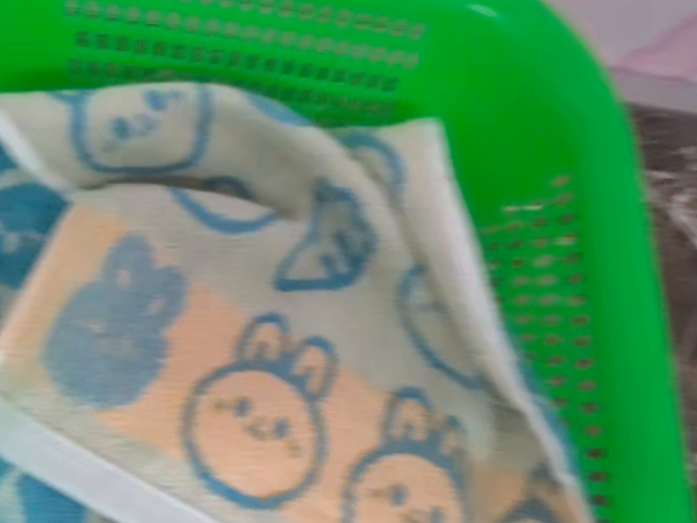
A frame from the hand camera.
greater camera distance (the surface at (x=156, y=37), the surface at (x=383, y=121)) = surface at (x=383, y=121)
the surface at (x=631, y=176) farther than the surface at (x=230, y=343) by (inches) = 1.3
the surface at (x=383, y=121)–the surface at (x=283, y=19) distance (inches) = 2.5
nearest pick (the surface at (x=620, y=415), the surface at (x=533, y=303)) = surface at (x=620, y=415)
